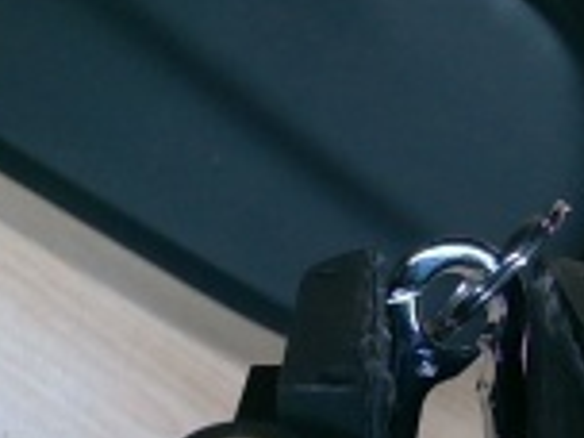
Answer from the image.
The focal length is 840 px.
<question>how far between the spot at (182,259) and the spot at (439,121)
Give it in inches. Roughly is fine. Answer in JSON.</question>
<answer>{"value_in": 4}</answer>
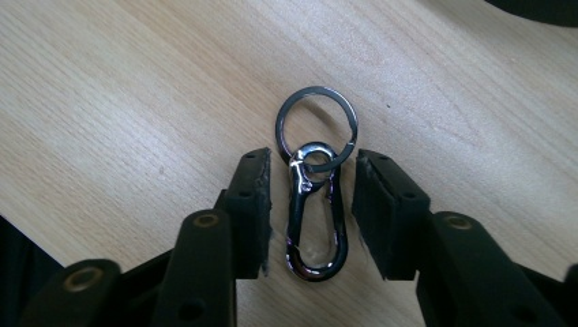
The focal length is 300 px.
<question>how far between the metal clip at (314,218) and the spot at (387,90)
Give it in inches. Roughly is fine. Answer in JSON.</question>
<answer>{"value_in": 2}</answer>
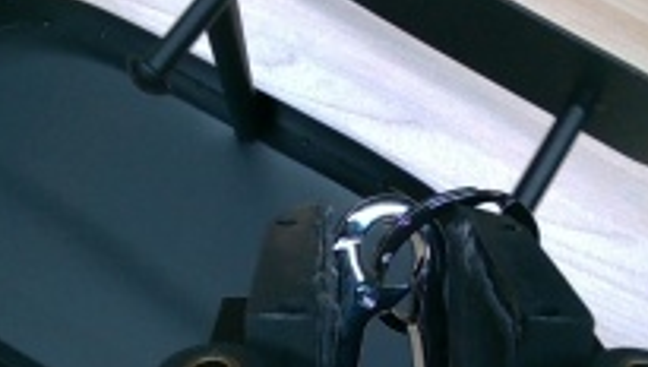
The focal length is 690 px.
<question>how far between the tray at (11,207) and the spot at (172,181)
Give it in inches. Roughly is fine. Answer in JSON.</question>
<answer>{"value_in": 3}</answer>
